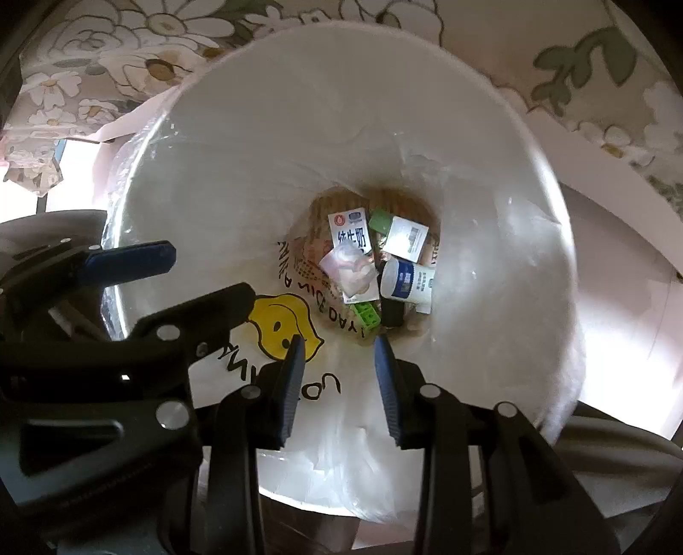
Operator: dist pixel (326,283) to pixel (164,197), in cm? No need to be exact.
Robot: 25 centimetres
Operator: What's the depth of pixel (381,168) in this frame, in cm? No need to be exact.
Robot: 23 centimetres
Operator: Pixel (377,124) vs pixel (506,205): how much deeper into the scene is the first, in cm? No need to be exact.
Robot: 5 centimetres
